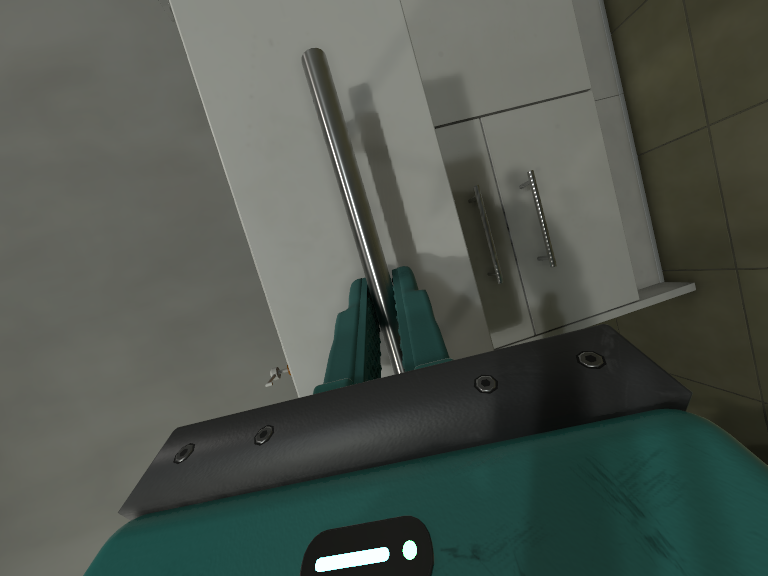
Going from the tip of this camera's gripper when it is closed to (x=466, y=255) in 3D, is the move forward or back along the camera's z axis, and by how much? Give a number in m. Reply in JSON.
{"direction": "forward", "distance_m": 0.028}

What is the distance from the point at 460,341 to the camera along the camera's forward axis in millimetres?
182

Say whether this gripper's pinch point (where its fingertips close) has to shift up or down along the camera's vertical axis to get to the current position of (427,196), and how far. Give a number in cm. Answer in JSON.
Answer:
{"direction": "up", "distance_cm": 5.9}

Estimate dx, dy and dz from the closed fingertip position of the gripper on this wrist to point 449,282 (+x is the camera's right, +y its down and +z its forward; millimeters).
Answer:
(43, -4, 27)

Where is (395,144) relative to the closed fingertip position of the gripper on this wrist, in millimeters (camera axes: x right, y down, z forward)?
(7, -90, 19)

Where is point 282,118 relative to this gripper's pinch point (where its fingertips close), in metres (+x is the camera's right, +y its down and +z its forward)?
(-0.061, -0.101, 0.011)

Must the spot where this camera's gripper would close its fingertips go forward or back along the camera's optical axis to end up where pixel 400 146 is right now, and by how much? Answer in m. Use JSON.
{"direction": "forward", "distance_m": 0.020}

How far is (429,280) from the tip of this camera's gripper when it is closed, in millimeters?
39

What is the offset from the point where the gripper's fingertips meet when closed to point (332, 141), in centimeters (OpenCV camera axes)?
(-2.4, -6.7, -2.7)

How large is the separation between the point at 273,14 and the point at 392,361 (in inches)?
8.30

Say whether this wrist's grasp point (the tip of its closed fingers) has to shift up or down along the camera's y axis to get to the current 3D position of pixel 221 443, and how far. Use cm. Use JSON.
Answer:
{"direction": "down", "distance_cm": 3.6}

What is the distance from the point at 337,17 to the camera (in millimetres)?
165

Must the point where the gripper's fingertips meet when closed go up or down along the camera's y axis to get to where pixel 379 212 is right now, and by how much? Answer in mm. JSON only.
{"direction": "up", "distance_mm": 48}

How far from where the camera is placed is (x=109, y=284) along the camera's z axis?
96.7 cm

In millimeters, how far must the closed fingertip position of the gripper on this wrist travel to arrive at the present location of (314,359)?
66

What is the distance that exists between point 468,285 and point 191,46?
21.7 centimetres

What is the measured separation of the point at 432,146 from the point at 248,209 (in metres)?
0.121

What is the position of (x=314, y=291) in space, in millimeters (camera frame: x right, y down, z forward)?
(-43, 2, 170)

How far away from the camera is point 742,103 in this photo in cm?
50.0

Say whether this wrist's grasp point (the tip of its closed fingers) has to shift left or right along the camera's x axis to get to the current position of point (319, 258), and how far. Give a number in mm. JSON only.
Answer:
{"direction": "left", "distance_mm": 41}
